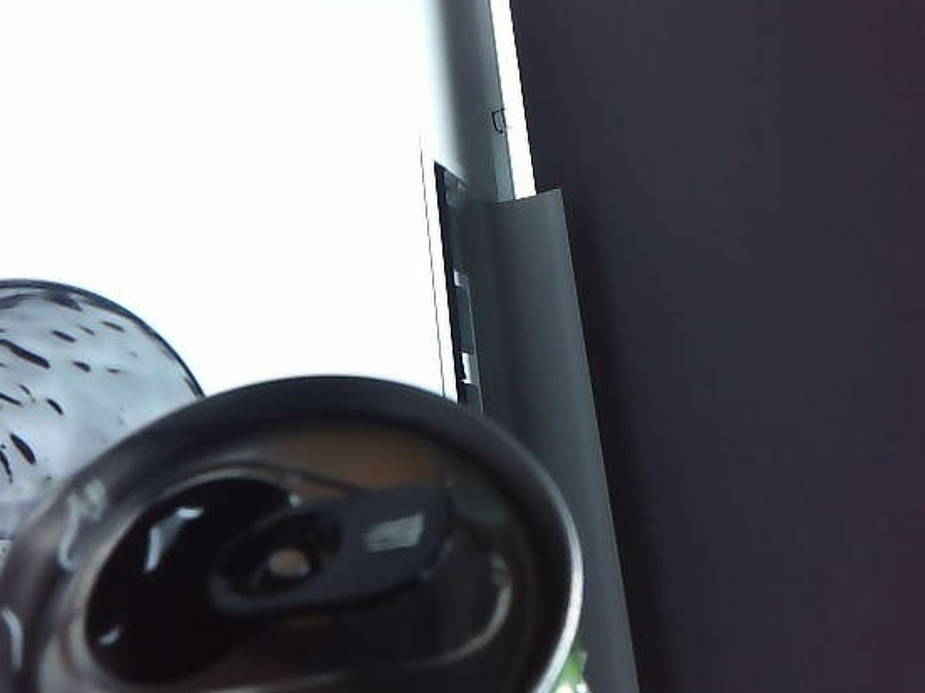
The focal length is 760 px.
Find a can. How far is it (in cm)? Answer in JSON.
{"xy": [300, 546], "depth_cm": 7.5}
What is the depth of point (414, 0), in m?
0.536
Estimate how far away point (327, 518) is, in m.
0.076
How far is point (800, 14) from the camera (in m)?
0.503
